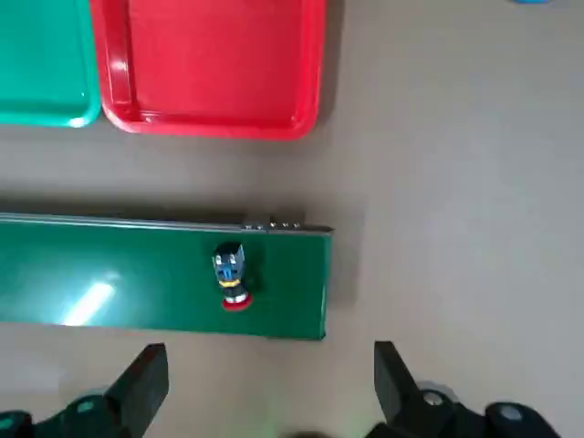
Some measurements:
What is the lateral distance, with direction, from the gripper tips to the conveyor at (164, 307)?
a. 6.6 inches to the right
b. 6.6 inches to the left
b.
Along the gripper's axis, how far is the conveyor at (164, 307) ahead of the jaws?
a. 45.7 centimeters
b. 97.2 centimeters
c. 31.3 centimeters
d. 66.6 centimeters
c.
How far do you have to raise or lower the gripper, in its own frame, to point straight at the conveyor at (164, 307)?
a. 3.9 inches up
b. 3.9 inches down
b.
